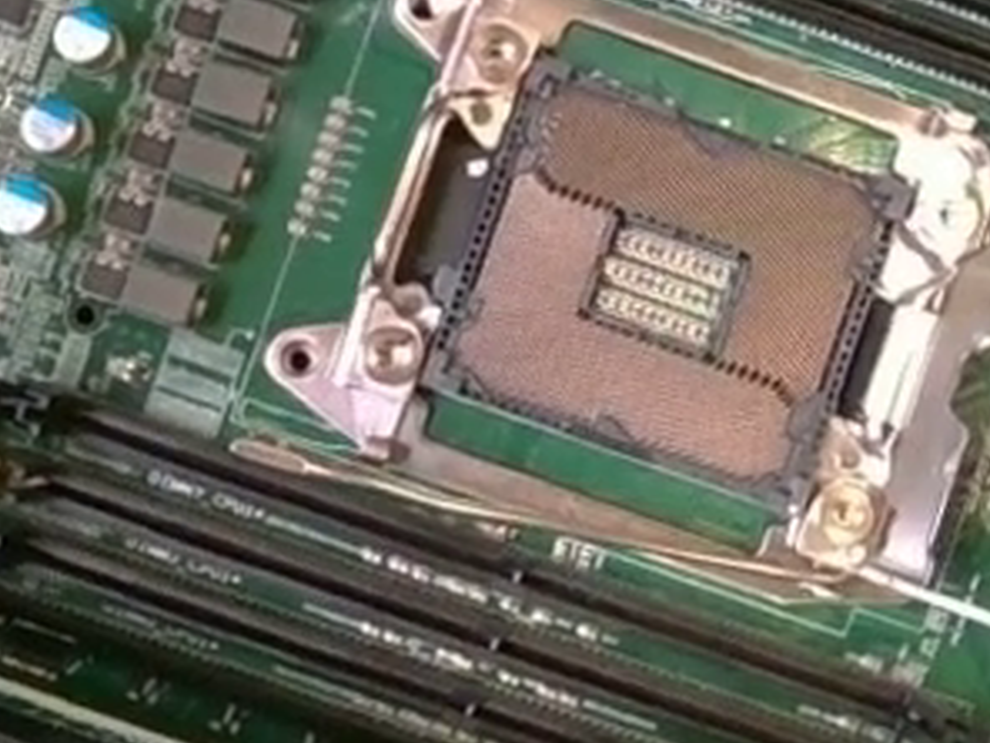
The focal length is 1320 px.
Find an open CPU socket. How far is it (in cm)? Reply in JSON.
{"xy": [657, 279], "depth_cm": 19.6}
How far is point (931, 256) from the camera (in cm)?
19.4
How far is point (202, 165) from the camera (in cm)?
19.1
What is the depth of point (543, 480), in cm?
19.5
